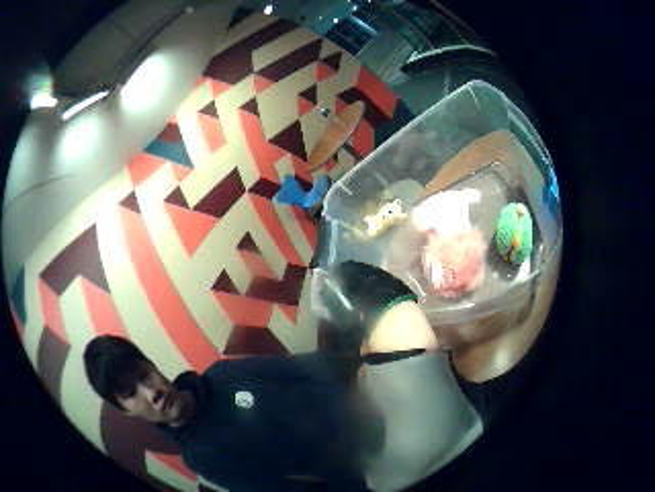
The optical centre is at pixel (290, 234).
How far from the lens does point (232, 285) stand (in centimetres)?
135.6

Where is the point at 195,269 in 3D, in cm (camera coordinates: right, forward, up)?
(-82.7, 123.5, -29.9)

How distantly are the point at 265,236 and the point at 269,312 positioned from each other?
910 mm

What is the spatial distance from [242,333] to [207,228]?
1064mm

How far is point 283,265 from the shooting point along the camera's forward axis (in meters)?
1.88

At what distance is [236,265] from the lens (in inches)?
59.45

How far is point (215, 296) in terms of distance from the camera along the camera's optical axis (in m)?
1.21

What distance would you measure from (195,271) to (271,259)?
2.790 ft

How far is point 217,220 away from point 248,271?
66.0 cm

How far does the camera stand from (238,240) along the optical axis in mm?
1685

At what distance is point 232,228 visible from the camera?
171.6 centimetres

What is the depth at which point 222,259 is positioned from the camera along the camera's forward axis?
1455mm

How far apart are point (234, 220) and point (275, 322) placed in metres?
1.20

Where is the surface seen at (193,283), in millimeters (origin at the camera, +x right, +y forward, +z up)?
(-803, 1151, -403)

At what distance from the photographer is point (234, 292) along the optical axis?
1333 mm

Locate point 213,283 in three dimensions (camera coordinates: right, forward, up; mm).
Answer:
(-667, 1264, -424)

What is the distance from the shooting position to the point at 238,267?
1.51 m

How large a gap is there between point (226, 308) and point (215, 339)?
27.3 cm
